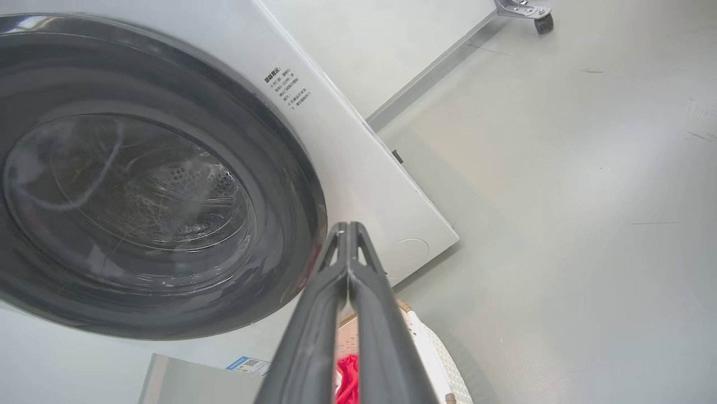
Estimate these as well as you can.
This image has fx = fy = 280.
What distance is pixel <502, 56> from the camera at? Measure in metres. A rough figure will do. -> roughly 0.84 m
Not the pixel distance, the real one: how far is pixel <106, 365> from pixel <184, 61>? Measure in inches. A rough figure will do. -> roughly 49 in
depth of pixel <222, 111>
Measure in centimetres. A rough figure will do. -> roughly 30 cm
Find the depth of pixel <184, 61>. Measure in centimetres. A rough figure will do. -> roughly 26 cm
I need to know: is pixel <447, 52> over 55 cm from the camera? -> yes
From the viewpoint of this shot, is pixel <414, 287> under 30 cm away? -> no
